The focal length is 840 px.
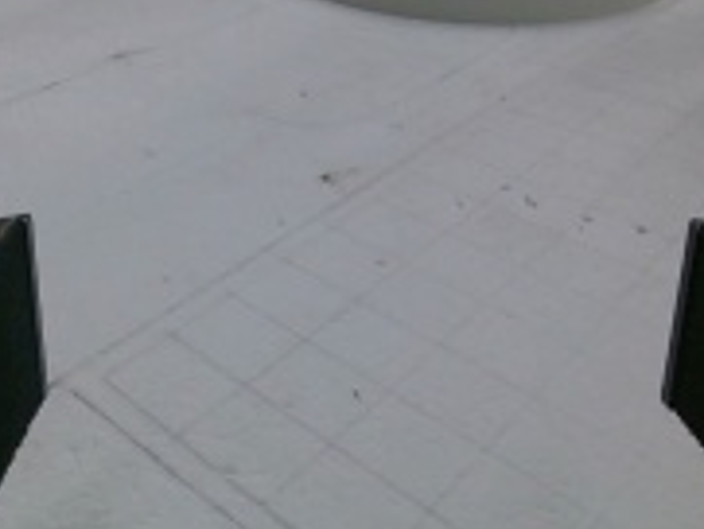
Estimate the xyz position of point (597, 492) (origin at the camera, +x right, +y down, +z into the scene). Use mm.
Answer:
(45, 42, 163)

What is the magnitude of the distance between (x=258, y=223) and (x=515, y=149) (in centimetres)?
9.2

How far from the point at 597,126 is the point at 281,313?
0.480 feet

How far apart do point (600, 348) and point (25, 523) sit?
127mm

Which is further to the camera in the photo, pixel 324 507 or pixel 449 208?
pixel 449 208

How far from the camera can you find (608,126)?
29.0cm

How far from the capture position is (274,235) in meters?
0.224

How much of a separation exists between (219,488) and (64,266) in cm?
8.1

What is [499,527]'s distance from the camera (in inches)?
6.08

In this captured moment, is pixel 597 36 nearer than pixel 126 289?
No

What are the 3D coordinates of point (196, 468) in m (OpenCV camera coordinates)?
(-0.030, 0.038, 0.159)

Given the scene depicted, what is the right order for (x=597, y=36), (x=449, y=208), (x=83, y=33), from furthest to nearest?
(x=597, y=36), (x=83, y=33), (x=449, y=208)

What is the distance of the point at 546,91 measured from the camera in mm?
311

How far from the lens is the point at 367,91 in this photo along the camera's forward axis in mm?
303

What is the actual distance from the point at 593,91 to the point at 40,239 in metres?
0.203

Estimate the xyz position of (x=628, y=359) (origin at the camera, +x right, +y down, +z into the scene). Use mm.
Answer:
(60, 21, 194)

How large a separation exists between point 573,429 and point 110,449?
9.2 cm

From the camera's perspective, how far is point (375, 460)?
0.164m

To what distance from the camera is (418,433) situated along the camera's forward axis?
0.171 metres

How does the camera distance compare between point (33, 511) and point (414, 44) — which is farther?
point (414, 44)

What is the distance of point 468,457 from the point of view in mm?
167

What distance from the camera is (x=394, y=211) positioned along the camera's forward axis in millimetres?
238

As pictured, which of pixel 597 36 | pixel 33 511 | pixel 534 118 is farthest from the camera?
pixel 597 36
